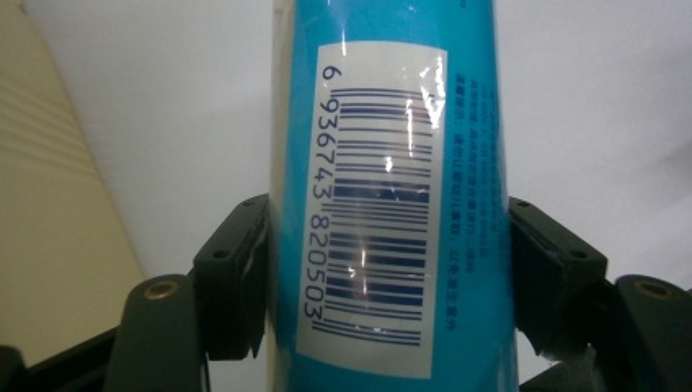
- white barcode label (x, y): (376, 196)
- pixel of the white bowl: Not found
